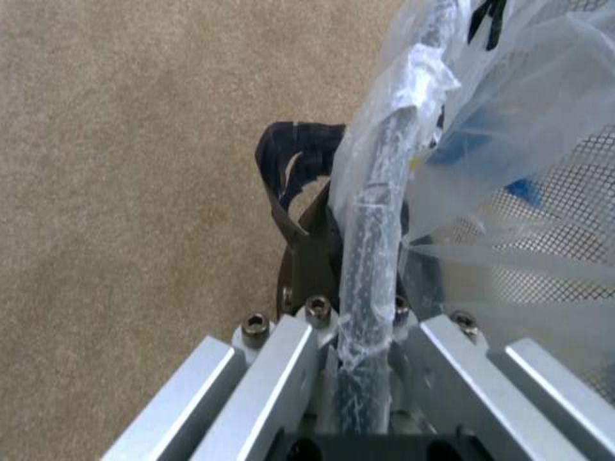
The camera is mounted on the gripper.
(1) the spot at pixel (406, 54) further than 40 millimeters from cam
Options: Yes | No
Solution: Yes
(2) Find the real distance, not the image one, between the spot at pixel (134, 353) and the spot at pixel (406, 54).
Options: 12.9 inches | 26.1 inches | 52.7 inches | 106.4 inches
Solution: 12.9 inches
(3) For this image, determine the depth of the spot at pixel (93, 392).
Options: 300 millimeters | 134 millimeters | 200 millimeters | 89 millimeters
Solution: 300 millimeters
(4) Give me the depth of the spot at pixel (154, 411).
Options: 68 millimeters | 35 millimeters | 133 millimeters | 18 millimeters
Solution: 68 millimeters
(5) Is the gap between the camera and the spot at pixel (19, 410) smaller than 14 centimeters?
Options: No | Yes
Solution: No
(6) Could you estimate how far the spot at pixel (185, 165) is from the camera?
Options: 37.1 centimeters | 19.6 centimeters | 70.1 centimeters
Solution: 37.1 centimeters
